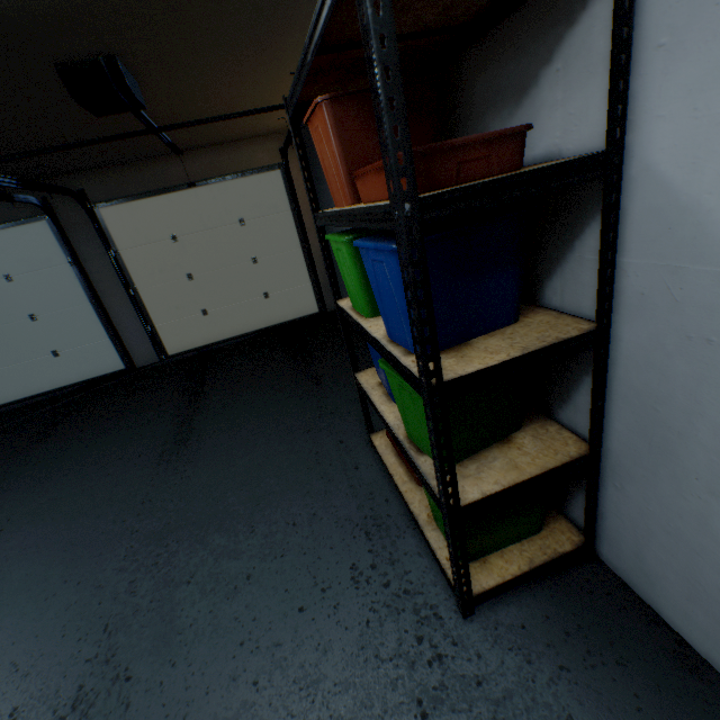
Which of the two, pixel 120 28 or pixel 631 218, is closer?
pixel 631 218

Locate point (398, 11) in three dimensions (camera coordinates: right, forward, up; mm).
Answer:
(109, 1007, 974)

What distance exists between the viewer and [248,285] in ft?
17.1

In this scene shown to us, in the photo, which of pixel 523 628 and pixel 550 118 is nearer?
pixel 550 118

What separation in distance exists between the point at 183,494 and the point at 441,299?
2.23m

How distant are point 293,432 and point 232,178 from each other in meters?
3.67

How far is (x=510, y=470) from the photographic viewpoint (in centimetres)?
126

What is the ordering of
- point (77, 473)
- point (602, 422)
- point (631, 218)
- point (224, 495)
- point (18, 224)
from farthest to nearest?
point (18, 224), point (77, 473), point (224, 495), point (602, 422), point (631, 218)

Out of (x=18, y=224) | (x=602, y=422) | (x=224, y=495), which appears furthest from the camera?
(x=18, y=224)

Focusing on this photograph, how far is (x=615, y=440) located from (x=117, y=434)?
388 cm

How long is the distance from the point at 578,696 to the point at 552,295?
1290mm

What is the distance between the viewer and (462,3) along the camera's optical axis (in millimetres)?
1053

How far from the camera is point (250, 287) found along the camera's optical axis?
17.1 ft

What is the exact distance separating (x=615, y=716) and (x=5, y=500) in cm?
396

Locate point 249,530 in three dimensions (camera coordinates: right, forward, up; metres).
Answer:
(-0.62, 2.01, -0.95)

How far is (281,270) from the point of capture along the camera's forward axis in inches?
207

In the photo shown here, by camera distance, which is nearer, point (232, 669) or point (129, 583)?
point (232, 669)

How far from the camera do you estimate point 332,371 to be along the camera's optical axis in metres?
3.65

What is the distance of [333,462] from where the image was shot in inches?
93.6

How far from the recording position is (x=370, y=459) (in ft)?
7.64

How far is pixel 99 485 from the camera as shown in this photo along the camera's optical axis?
2.72 metres

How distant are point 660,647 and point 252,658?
1.45 m

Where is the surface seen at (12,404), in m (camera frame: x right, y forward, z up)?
(-4.72, 4.89, -0.60)
